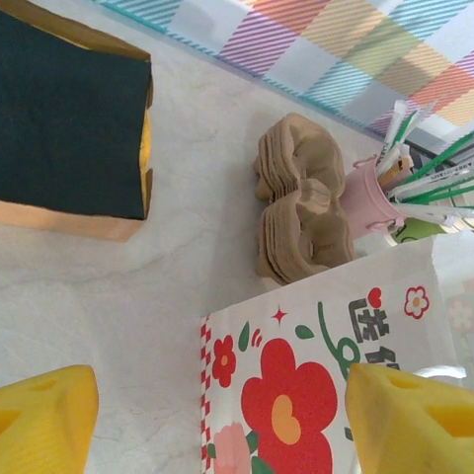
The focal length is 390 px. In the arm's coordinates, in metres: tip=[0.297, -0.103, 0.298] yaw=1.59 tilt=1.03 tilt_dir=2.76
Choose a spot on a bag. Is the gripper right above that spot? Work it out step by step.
Bag: at (278, 351)
Spot straight below the gripper: (27, 416)
Gap right in the image ≈ 0.149 m
Gap up in the image ≈ 0.045 m
Image right, in the arm's axes = (cos(yaw), sin(yaw)) = (cos(1.59), sin(1.59)) = (-0.019, 1.000)
Image up, in the arm's axes = (-sin(yaw), cos(yaw)) = (-1.000, -0.019)
Move = gap right × image right + gap up × image up = 0.149 × (-0.019, 1.000) + 0.045 × (-1.000, -0.019) = (-0.048, 0.148) m
New position = tip + move = (0.297, -0.103) + (-0.048, 0.148) = (0.249, 0.045) m
Length of the move = √((-0.048)² + 0.148²) = 0.156 m
Lined up (within 0.02 m)? 0.156 ≥ 0.02, so no
